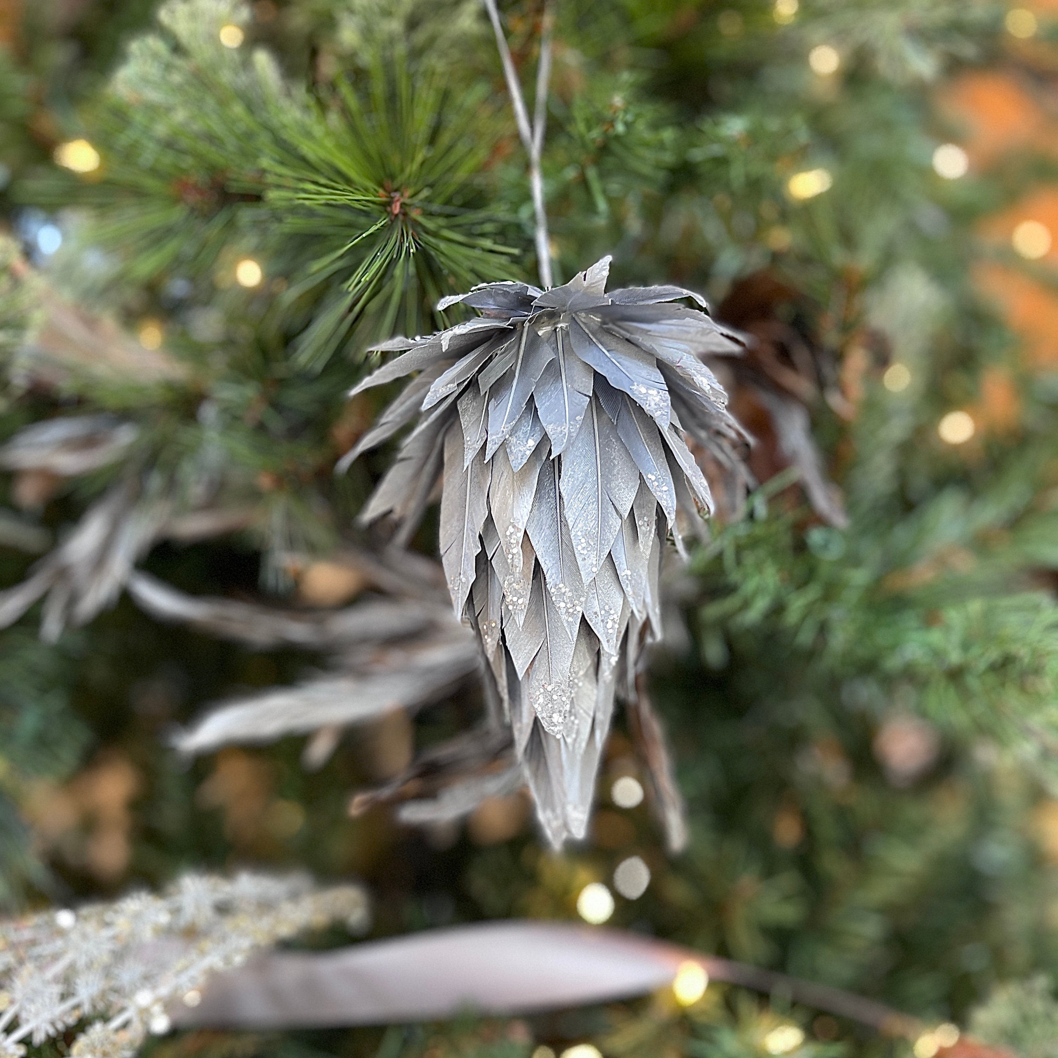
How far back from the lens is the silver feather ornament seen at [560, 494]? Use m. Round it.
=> 0.31 metres
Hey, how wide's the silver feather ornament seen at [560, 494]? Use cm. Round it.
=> 9 centimetres
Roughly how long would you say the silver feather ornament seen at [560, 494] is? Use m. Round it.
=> 0.14 metres
